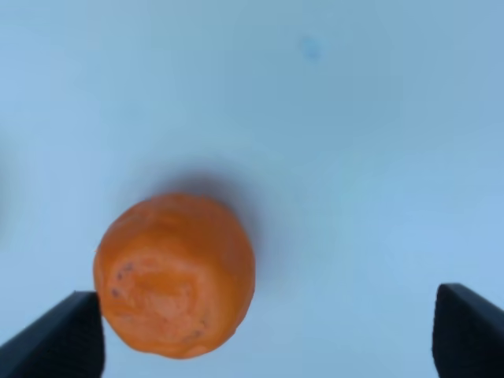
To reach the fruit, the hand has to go left.
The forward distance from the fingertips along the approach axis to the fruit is 2.2 in.
